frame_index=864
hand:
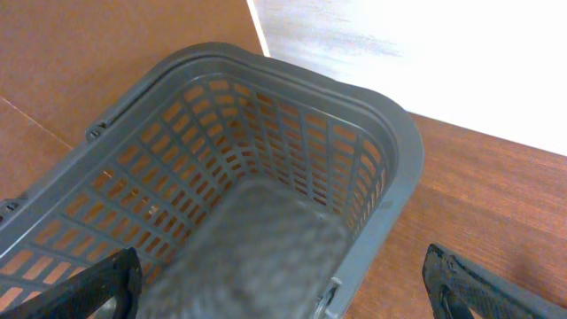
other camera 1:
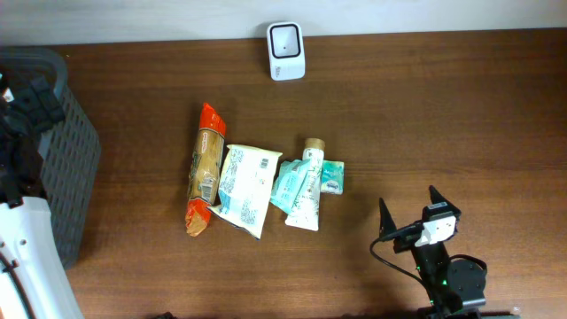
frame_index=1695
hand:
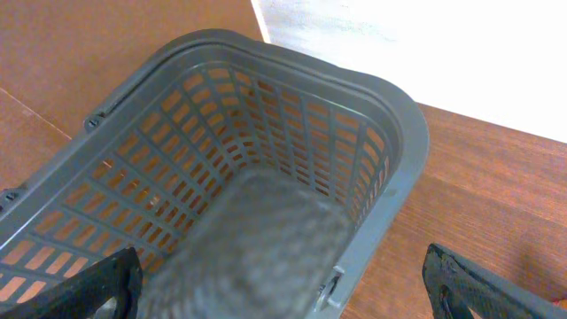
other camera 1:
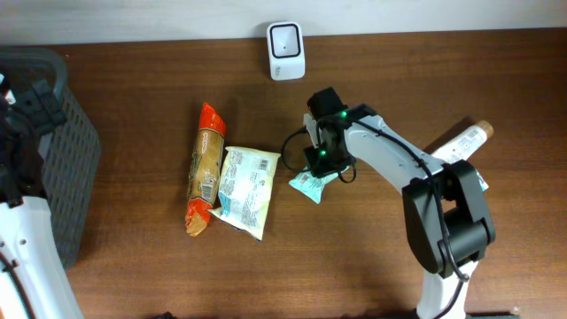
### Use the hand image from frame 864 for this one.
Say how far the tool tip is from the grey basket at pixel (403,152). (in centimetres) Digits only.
16.0

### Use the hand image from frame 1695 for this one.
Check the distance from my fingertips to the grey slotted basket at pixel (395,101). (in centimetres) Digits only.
18.4

